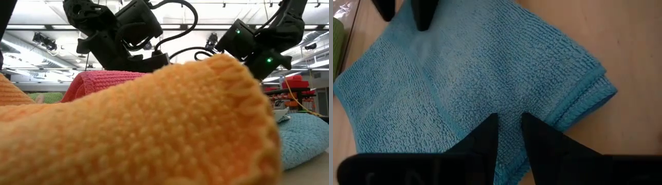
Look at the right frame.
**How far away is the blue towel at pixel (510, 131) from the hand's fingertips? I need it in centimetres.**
The blue towel at pixel (510, 131) sits 0.6 cm from the gripper's fingertips.

